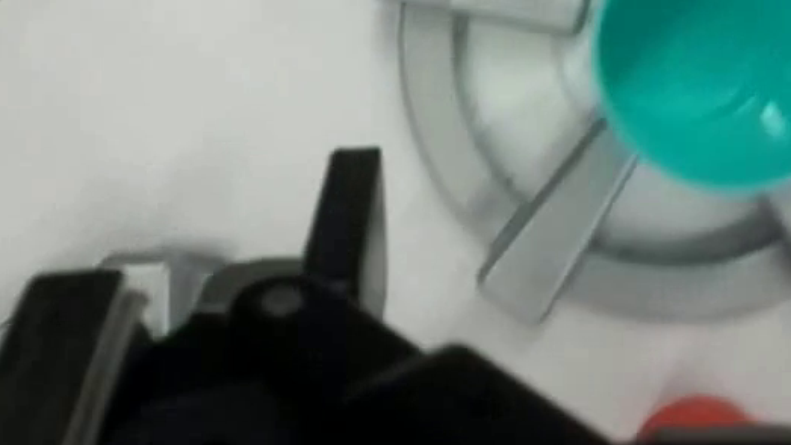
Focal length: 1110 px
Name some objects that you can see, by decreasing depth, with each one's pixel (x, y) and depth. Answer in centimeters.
1. red round object: [691, 410]; 27.0 cm
2. gray plastic part: [534, 259]; 25.7 cm

